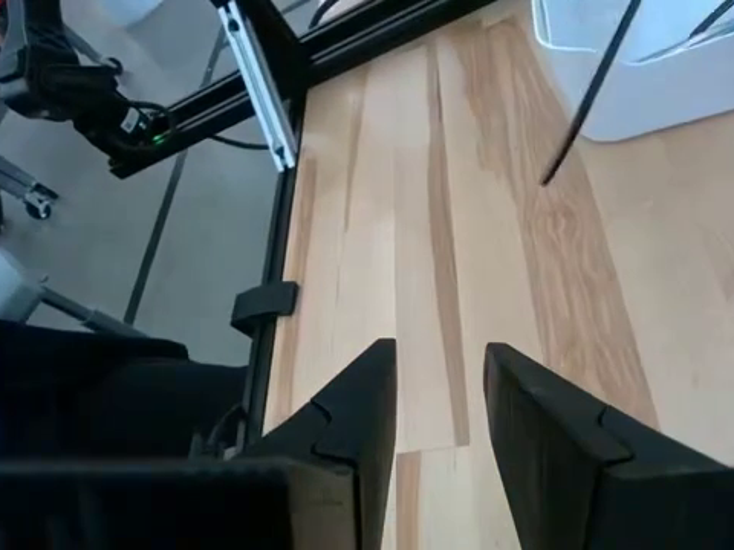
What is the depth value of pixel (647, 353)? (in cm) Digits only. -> 23.1
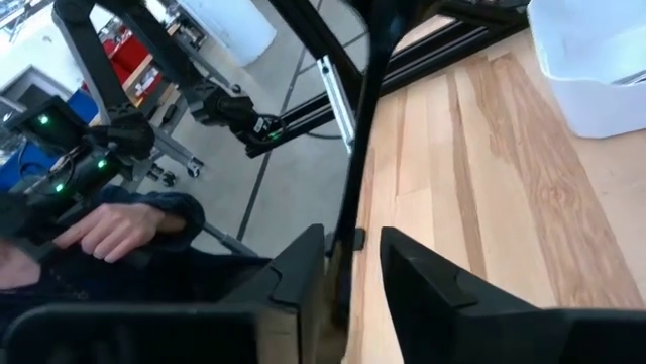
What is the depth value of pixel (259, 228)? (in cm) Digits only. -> 198.6
